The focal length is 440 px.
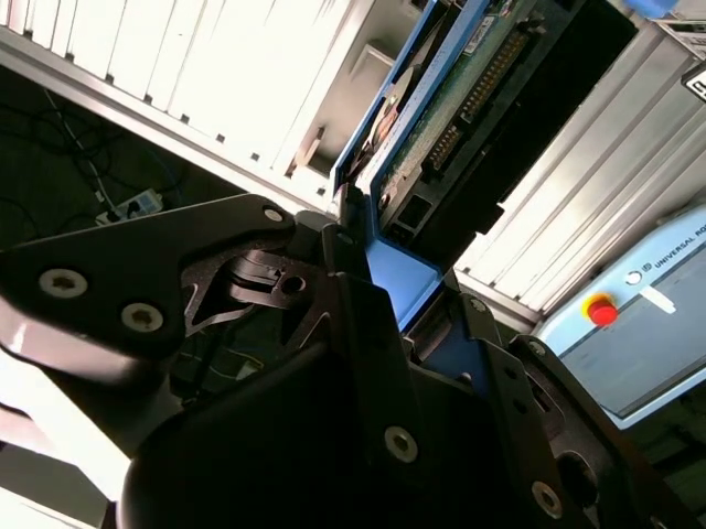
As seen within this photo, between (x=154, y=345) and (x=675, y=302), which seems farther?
(x=675, y=302)

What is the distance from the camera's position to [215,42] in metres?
0.412

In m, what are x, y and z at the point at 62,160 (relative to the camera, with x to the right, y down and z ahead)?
(-0.890, -0.314, 1.329)

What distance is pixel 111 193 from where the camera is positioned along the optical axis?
1.375 metres

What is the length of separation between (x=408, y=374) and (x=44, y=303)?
6.0cm

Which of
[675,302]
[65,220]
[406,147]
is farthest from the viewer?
[65,220]

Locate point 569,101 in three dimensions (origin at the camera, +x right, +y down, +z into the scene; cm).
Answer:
(5.5, -4.0, 10.9)

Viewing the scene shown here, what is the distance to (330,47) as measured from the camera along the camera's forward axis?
412mm

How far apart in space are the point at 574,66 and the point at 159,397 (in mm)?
115

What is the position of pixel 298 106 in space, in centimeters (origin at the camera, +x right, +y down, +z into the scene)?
(-5.4, -15.8, 44.0)

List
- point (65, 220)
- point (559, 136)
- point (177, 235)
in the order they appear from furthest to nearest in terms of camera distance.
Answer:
point (65, 220)
point (559, 136)
point (177, 235)

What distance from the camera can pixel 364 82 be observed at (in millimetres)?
419

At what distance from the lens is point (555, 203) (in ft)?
1.590

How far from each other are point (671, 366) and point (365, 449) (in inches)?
25.42

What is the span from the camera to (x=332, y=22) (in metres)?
0.401

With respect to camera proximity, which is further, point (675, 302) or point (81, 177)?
point (81, 177)

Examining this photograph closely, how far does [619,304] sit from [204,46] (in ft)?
1.727

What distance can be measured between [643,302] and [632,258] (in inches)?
2.56

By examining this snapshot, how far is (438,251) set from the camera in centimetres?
13.3

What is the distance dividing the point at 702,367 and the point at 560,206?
11.88 inches

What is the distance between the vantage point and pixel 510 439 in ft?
0.261

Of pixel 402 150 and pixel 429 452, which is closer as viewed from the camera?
pixel 429 452

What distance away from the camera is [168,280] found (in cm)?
7.6
